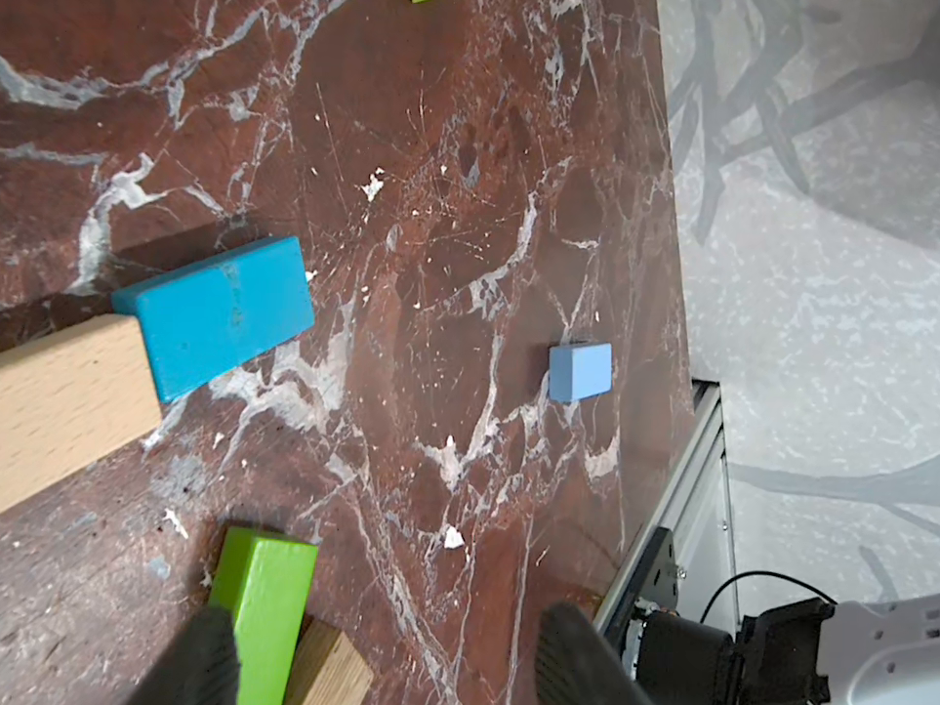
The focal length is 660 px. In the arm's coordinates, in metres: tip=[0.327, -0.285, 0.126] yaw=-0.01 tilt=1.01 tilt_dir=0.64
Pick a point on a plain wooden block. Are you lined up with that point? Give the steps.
Plain wooden block: at (4, 426)
Where the gripper would land if lowered vertically: (39, 502)
Offset right in the image: about -0.015 m
Offset up in the image: about 0.022 m
Image right, in the arm's axes = (cos(yaw), sin(yaw)) = (cos(-0.01), sin(-0.01)) = (1.000, -0.010)
Image up, in the arm's axes = (-sin(yaw), cos(yaw)) = (0.010, 1.000)
Move = offset right * image right + offset up * image up = -0.015 * (1.000, -0.010) + 0.022 * (0.010, 1.000) = (-0.015, 0.022) m
Goal = tip + move = (0.327, -0.285) + (-0.015, 0.022) = (0.312, -0.263) m
Distance to move = sqrt((-0.015)^2 + 0.022^2) = 0.027 m
Lined up (within 0.02 m)? 0.027 >= 0.02, so no
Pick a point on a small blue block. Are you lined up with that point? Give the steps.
Small blue block: at (225, 308)
Where the gripper would land if lowered vertically: (39, 502)
Offset right in the image: about 0.044 m
Offset up in the image: about 0.046 m
Image right, in the arm's axes = (cos(yaw), sin(yaw)) = (cos(-0.01), sin(-0.01)) = (1.000, -0.010)
Image up, in the arm's axes = (-sin(yaw), cos(yaw)) = (0.010, 1.000)
Move = offset right * image right + offset up * image up = 0.044 * (1.000, -0.010) + 0.046 * (0.010, 1.000) = (0.044, 0.046) m
Goal = tip + move = (0.327, -0.285) + (0.044, 0.046) = (0.371, -0.239) m
Distance to move = sqrt(0.044^2 + 0.046^2) = 0.064 m
Lined up (within 0.02 m)? 0.064 >= 0.02, so no
